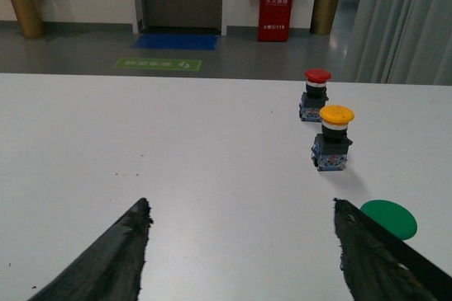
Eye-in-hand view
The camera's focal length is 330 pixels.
1. the yellow button at [335, 138] less than 20 centimetres from the end effector fingertips
no
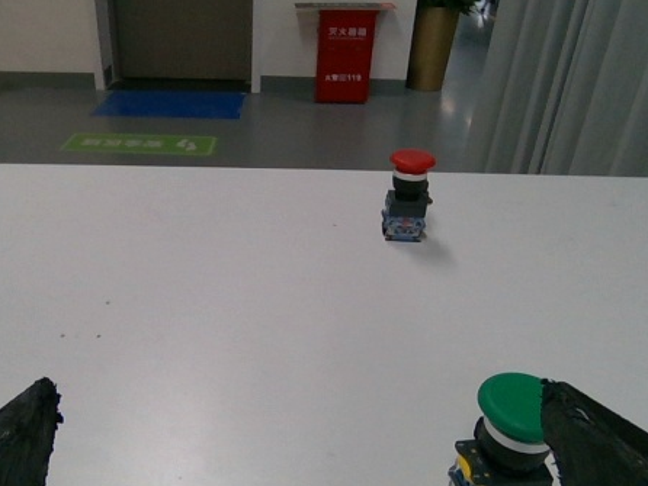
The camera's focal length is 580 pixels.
2. the red button at [407, 195] less than 50 centimetres from the end effector fingertips
yes
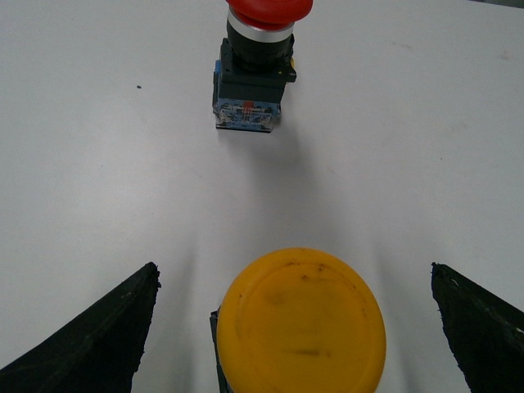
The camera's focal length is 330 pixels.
3. the red button at [255, 69] less than 6.2 centimetres from the end effector fingertips
no
